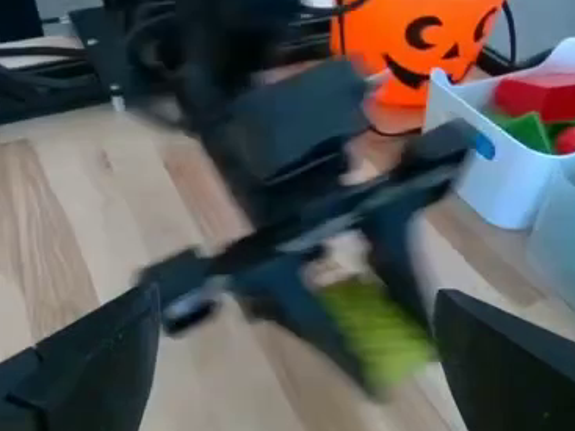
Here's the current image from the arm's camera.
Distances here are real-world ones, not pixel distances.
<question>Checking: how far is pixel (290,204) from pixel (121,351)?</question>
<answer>0.159 m</answer>
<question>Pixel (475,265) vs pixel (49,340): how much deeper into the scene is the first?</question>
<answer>0.319 m</answer>
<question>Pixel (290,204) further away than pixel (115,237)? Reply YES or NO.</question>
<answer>NO</answer>
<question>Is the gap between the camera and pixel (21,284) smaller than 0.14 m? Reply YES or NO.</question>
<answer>NO</answer>
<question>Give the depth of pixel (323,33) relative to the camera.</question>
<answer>0.629 m</answer>
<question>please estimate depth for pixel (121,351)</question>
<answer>0.081 m</answer>
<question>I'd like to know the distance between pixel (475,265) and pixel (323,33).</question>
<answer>0.364 m</answer>
